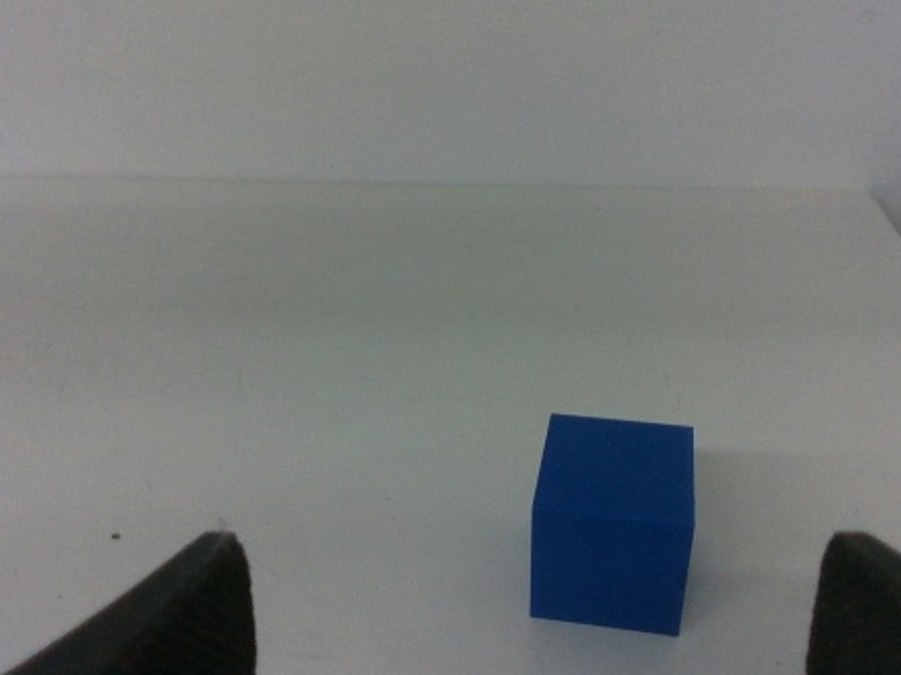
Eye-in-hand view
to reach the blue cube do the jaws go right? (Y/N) Y
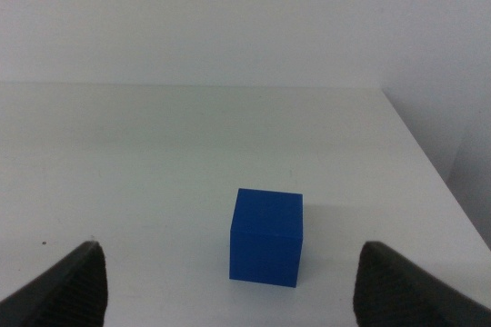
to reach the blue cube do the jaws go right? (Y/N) Y
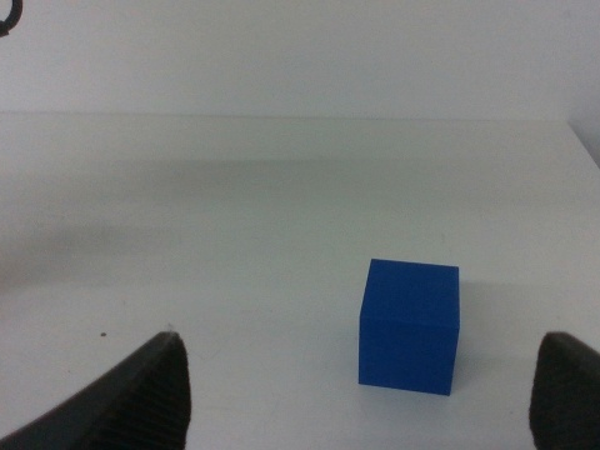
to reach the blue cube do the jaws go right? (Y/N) Y
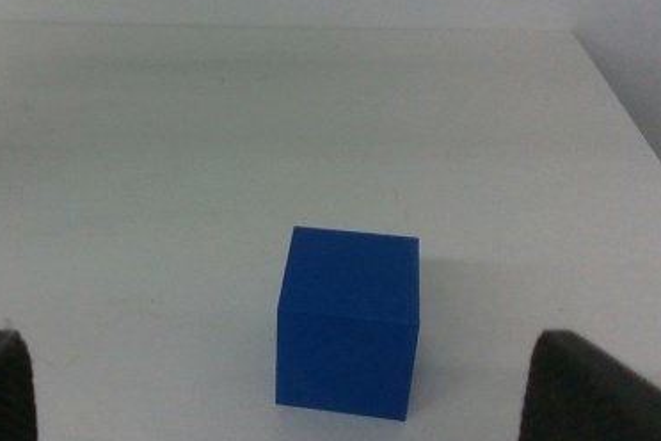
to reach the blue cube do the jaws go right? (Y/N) Y
